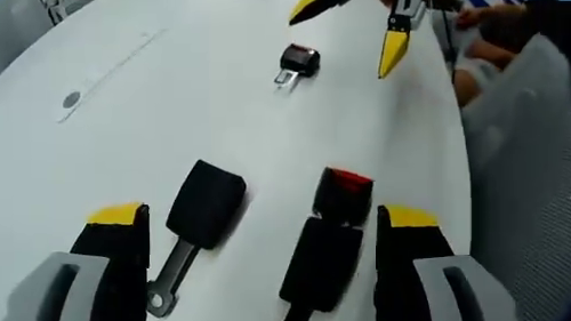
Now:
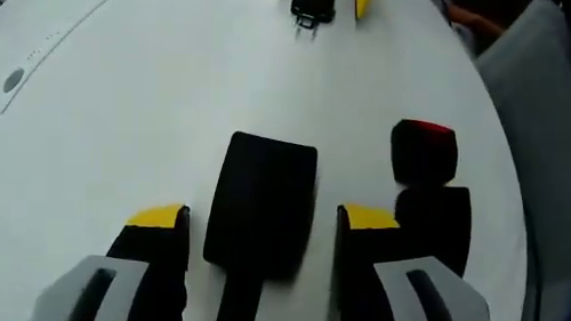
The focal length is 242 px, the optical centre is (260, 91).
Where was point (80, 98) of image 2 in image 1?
[124, 118]
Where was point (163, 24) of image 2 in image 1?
[189, 69]
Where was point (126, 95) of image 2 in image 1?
[155, 120]
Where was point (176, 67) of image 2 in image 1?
[191, 104]
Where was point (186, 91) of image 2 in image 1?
[194, 122]
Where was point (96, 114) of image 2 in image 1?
[134, 130]
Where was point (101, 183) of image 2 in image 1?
[130, 173]
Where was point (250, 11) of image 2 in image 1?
[255, 62]
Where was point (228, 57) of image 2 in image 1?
[228, 100]
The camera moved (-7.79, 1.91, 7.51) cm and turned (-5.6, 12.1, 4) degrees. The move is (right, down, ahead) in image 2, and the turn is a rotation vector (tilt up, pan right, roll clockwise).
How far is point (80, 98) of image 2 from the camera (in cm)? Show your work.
Match in image 1: (124, 118)
Lens distortion: too large to triangulate
Depth ~ 18.1 cm
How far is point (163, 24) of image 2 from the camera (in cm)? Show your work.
Match in image 1: (189, 69)
Lens distortion: too large to triangulate
Depth ~ 26.0 cm
